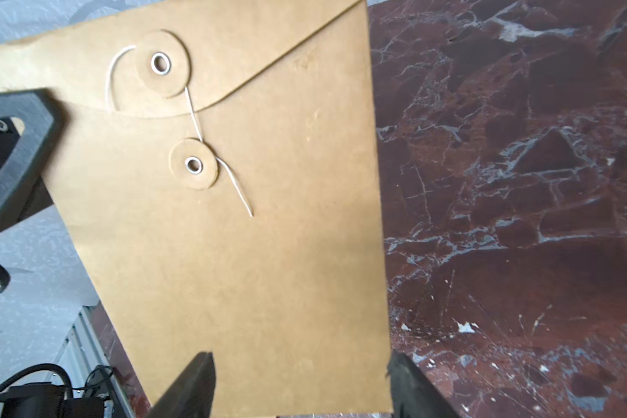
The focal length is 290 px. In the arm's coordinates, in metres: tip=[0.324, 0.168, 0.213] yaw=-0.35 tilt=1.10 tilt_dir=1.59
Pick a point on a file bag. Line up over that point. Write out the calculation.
File bag: at (235, 230)
Going straight down, the gripper lands at: (444, 372)
Gap right in the picture ~ -0.043 m
Gap up in the picture ~ 0.058 m
Picture right, in the arm's axes = (cos(yaw), sin(yaw)) = (cos(-0.35), sin(-0.35)) = (0.939, -0.343)
Picture up, in the arm's axes = (-sin(yaw), cos(yaw)) = (0.343, 0.939)
Move = gap right * picture right + gap up * picture up = -0.043 * (0.939, -0.343) + 0.058 * (0.343, 0.939) = (-0.020, 0.069) m
New position = tip + move = (0.324, 0.168) + (-0.020, 0.069) = (0.304, 0.237) m
Distance to move = sqrt((-0.020)**2 + 0.069**2) = 0.072 m
Lined up already (within 0.02 m)? 0.072 >= 0.02, so no
